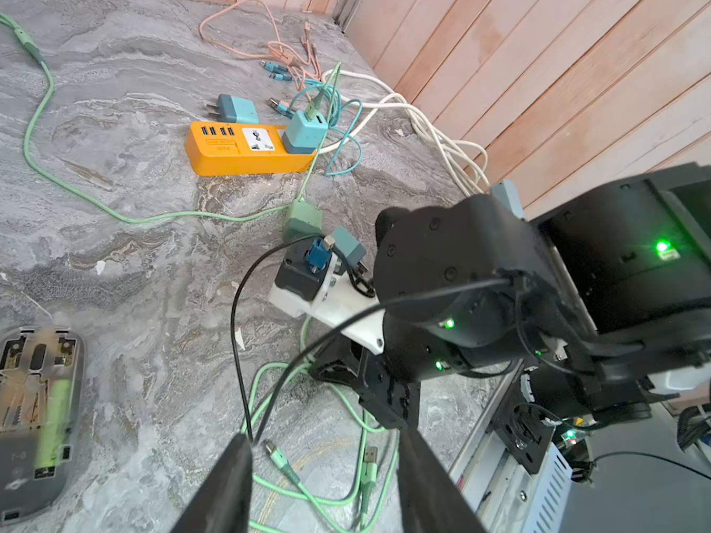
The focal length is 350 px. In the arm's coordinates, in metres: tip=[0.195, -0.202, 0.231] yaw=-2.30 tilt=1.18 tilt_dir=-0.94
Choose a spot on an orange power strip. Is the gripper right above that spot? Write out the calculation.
Orange power strip: pixel (227, 149)
Where the gripper would land: (187, 500)
Gap right in the image ≈ -0.032 m, ignoring height (the point only appears right of the landing spot because of the viewpoint)
Gap up in the image ≈ 0.300 m
Image right, in the arm's axes = (cos(yaw), sin(yaw)) = (cos(-2.30), sin(-2.30)) = (-0.666, -0.746)
Image up, in the arm's axes = (-sin(yaw), cos(yaw)) = (0.746, -0.666)
Move = gap right × image right + gap up × image up = -0.032 × (-0.666, -0.746) + 0.300 × (0.746, -0.666) = (0.245, -0.176) m
Goal = tip + move = (0.195, -0.202) + (0.245, -0.176) = (0.440, -0.378) m
Length of the move = √(0.245² + (-0.176)²) = 0.302 m
Lined up (within 0.02 m)? 0.302 ≥ 0.02, so no
